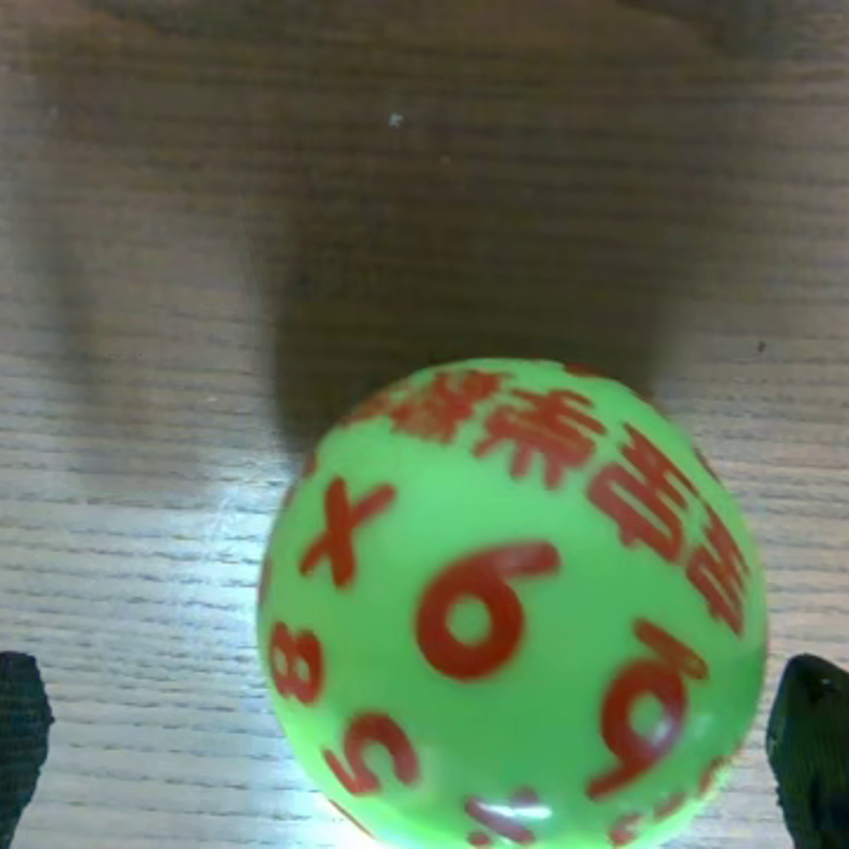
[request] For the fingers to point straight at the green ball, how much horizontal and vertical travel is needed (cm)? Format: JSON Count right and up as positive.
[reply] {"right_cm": 1.3, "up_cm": 2.3}
